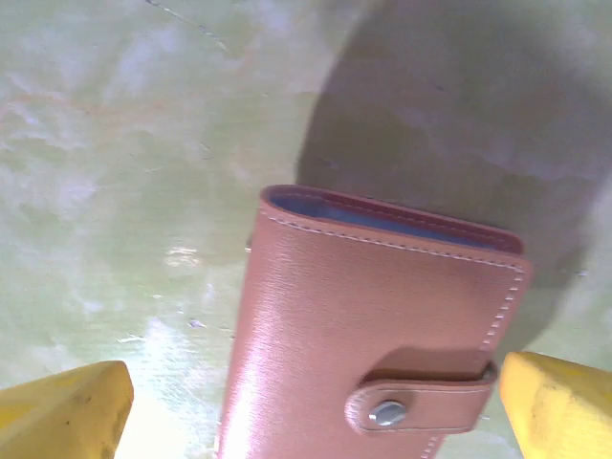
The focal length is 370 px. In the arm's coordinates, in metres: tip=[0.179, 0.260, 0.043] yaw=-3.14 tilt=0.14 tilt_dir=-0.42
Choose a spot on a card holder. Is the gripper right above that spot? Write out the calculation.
Card holder: pixel (379, 305)
Spot straight below the gripper: (319, 352)
Offset right in the picture ≈ 0.015 m
Offset up in the picture ≈ 0.014 m
Picture right, in the arm's axes = (cos(yaw), sin(yaw)) = (cos(-3.14), sin(-3.14)) = (-1.000, -0.002)
Picture up, in the arm's axes = (-sin(yaw), cos(yaw)) = (0.002, -1.000)
Move = offset right · picture right + offset up · picture up = 0.015 · (-1.000, -0.002) + 0.014 · (0.002, -1.000) = (-0.015, -0.014) m
New position = tip + move = (0.179, 0.260) + (-0.015, -0.014) = (0.164, 0.246) m
Distance to move = √((-0.015)² + (-0.014)²) = 0.021 m
Lined up (within 0.02 m)? 0.021 ≥ 0.02, so no
